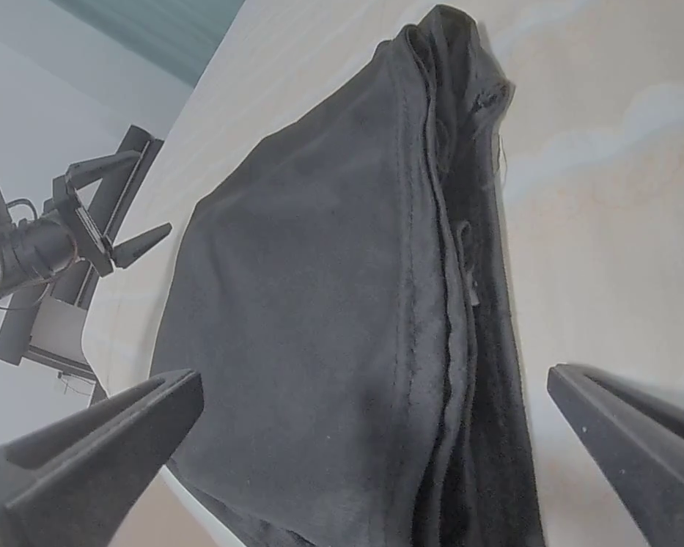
Next, the distance between the point at [341, 254] and the point at [451, 331]. Give it in cm. No need to be exact. Tell me briefly.

approx 6 centimeters

Tell me if the point at [451, 331] is nearer to the camera than 7.7 centimeters. Return a boolean.

False

how much farther is the point at [184, 209] compared to the point at [314, 95]
Give it in cm. No need to be exact. Answer in a sentence.

That's about 19 centimeters.

Need depth of the point at [341, 254] from the camera. Give it in cm. No need to be exact. Tell me briefly.

Close to 16 centimeters.

depth from camera for the point at [590, 94]
Give it in cm. No need to be exact. Answer in a sentence.

It's about 10 centimeters away.

From the camera, how far is the point at [605, 356]? Give it in cm. No need to be exact. Tell me briefly.

Maybe 8 centimeters.

